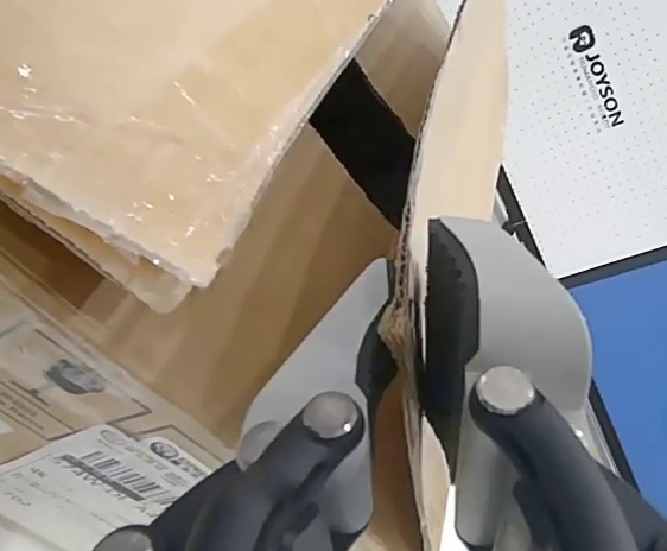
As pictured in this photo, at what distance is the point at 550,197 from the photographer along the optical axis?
235.5 cm

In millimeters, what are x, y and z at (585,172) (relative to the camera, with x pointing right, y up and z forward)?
(1023, 389, 2235)

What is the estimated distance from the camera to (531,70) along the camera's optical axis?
7.167ft

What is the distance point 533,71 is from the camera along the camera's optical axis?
2.183 meters

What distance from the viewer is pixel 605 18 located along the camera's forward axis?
77.29 inches

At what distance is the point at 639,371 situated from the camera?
246.4 centimetres

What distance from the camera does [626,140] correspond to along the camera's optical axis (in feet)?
6.894

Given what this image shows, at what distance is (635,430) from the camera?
2588 mm

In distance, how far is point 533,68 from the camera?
217.6cm

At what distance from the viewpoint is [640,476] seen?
8.772ft
